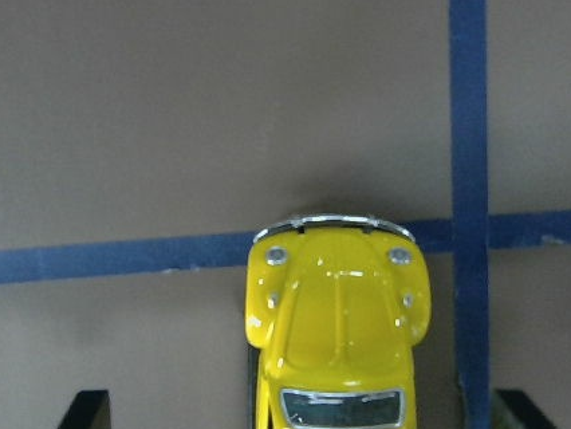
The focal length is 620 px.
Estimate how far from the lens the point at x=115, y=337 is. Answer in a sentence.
The camera sees the point at x=115, y=337 at a depth of 0.178 meters.
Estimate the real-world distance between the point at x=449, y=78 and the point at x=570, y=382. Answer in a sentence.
As the crow flies, the point at x=449, y=78 to the point at x=570, y=382 is 0.097 meters.
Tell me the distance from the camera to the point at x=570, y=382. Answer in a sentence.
The point at x=570, y=382 has a depth from the camera of 0.190 meters.
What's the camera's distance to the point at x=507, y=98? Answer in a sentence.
From the viewpoint of this photo, the point at x=507, y=98 is 0.169 meters away.
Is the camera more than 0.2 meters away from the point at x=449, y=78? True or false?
false
